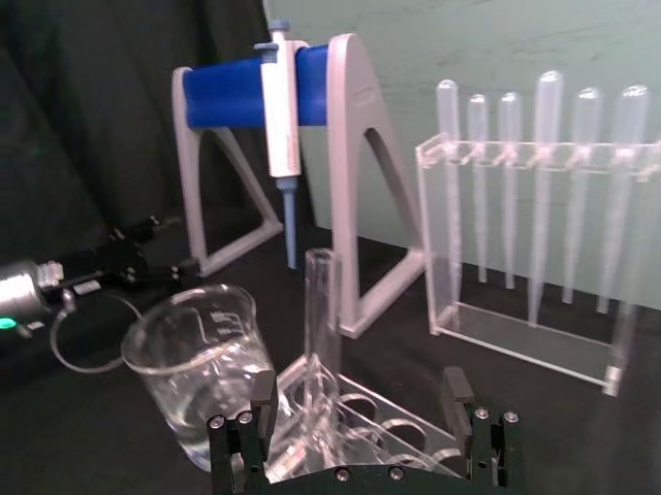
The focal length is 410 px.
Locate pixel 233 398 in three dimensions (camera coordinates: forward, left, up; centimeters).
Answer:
(27.9, 6.6, -10.4)

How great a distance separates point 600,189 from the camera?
64.3cm

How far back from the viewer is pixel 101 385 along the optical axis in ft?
1.428

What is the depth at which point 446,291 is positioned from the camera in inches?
15.63

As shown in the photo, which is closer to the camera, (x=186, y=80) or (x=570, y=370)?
(x=570, y=370)

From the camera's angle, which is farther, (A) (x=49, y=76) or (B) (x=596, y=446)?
(A) (x=49, y=76)

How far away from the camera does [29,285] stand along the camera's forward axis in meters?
0.383

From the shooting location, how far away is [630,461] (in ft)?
0.895

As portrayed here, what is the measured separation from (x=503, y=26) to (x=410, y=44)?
6.64 inches

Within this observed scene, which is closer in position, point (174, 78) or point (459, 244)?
point (459, 244)

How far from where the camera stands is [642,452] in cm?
27.6

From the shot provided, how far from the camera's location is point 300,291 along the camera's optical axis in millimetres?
526

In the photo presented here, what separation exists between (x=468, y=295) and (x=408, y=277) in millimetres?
73

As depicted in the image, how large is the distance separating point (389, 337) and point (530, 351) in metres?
0.131

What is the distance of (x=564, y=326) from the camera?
37.8cm

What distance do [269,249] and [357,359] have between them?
0.296 metres

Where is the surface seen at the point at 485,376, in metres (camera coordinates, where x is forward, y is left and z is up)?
(0.352, -0.136, -0.112)
